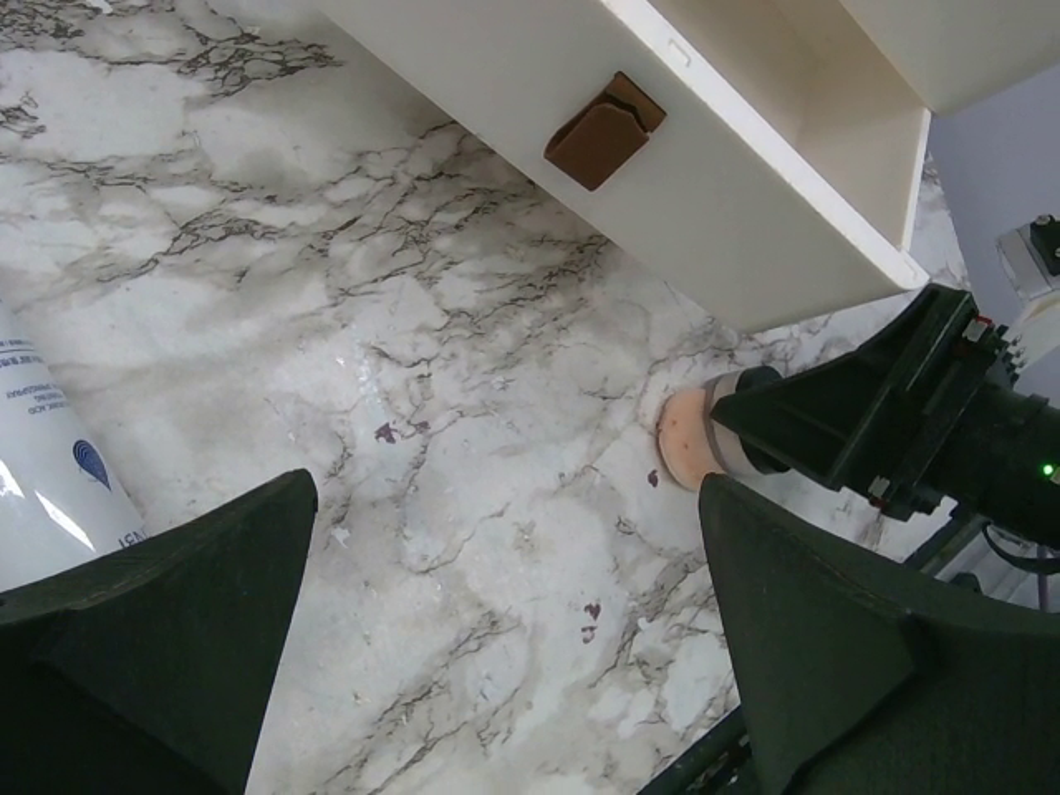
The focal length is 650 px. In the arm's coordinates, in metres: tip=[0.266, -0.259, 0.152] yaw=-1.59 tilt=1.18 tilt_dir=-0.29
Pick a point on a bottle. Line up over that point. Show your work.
Bottle: at (50, 481)
Spot straight below the gripper: (336, 516)
Gap right in the image ≈ -0.093 m
Gap up in the image ≈ 0.005 m
Image right, in the arm's axes = (cos(yaw), sin(yaw)) = (cos(-1.59), sin(-1.59)) = (-0.019, -1.000)
Image up, in the arm's axes = (-sin(yaw), cos(yaw)) = (1.000, -0.019)
Move = gap right · image right + gap up · image up = -0.093 · (-0.019, -1.000) + 0.005 · (1.000, -0.019) = (0.007, 0.093) m
New position = tip + move = (0.266, -0.259) + (0.007, 0.093) = (0.273, -0.166) m
Length of the move = √(0.007² + 0.093²) = 0.093 m
Lined up before moving (within 0.02 m)? 0.093 ≥ 0.02, so no
